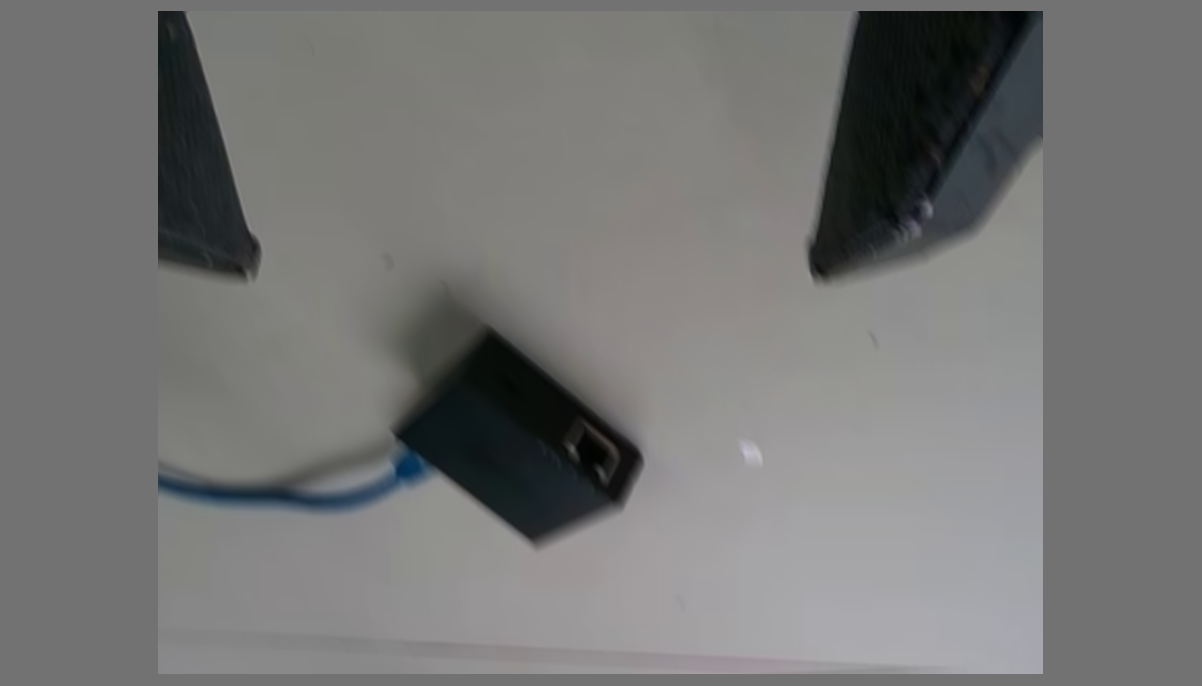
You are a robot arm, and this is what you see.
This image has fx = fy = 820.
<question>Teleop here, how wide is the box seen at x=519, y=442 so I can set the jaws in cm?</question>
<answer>5.7 cm</answer>
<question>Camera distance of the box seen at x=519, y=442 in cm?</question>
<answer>21.6 cm</answer>
